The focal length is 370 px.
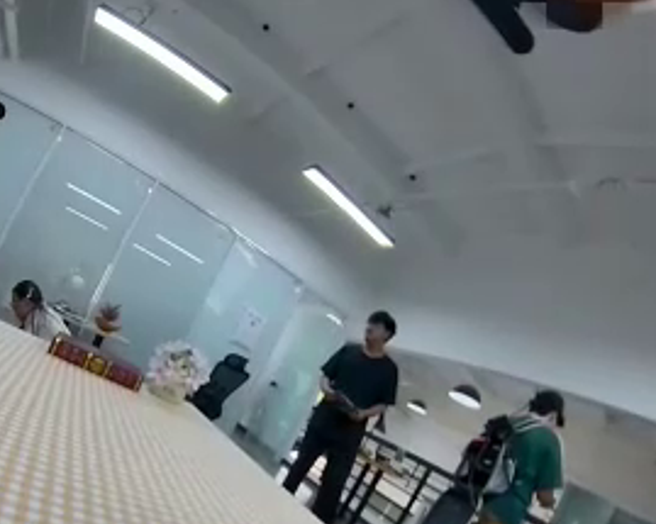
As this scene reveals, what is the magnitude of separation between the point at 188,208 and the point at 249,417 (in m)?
2.808

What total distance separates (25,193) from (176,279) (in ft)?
5.687

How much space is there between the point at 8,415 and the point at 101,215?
3567 mm

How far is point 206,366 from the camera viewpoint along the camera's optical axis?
1.071 m

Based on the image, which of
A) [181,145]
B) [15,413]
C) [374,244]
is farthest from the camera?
[374,244]

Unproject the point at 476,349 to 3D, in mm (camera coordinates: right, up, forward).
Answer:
(1648, -872, 3975)

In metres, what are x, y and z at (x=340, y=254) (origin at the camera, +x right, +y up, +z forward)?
(0.164, 0.100, 5.179)

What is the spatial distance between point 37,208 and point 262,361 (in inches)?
117.79

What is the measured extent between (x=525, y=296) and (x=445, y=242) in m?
1.198

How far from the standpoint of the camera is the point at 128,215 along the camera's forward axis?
11.508ft

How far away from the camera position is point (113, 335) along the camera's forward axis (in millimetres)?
2684

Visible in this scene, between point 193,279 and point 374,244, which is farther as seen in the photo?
point 374,244

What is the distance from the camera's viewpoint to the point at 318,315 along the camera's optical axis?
514.8cm

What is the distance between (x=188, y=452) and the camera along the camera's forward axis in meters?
0.603

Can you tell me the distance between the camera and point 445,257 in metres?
4.969

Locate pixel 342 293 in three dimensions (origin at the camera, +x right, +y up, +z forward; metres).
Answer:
(0.205, -0.424, 5.178)

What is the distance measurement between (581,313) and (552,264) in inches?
25.65

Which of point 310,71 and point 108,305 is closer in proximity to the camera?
point 108,305

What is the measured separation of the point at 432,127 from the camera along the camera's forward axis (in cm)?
363.3

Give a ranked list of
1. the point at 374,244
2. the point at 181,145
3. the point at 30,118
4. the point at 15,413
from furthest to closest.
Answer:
the point at 374,244 → the point at 181,145 → the point at 30,118 → the point at 15,413

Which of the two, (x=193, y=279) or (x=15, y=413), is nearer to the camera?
(x=15, y=413)

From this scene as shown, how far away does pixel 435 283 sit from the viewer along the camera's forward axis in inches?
190.86

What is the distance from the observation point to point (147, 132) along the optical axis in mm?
3703
